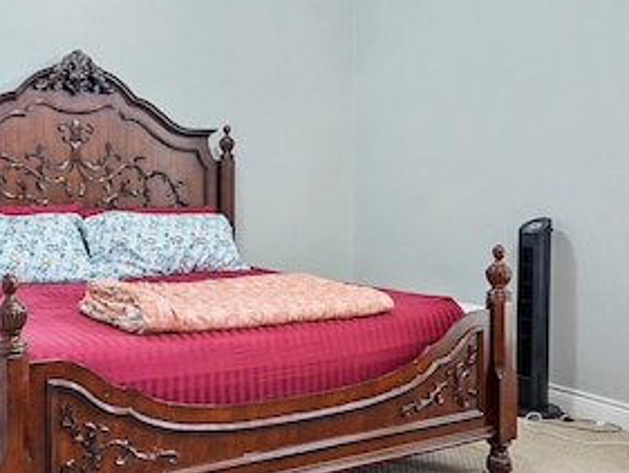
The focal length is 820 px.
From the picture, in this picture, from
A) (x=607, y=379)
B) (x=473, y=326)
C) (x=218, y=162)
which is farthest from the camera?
(x=218, y=162)

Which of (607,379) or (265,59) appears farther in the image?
(265,59)

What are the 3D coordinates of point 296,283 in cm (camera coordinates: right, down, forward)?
(-7, 17, 313)

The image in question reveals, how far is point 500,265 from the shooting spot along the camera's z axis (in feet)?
10.2

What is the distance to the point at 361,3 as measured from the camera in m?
5.11

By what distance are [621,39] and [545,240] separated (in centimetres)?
95

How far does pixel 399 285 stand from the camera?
493cm

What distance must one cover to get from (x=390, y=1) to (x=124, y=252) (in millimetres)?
2275

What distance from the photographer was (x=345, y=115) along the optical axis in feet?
17.1

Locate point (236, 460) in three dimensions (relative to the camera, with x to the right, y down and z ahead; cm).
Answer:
(-24, 67, 251)

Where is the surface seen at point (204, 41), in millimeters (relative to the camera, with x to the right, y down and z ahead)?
(-635, -1127, 4626)

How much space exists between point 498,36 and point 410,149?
85 cm

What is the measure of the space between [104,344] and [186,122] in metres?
2.48

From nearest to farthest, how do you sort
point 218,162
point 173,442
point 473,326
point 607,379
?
point 173,442, point 473,326, point 607,379, point 218,162

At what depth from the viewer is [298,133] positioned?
16.5ft

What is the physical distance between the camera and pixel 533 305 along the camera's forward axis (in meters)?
3.91

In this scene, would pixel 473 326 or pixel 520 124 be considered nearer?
pixel 473 326

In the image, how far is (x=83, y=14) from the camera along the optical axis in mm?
4164

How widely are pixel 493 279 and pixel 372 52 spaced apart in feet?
7.63

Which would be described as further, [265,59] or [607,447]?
[265,59]

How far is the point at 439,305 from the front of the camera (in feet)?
10.3

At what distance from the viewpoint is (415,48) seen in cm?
475

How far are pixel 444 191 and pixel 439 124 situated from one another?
1.22ft
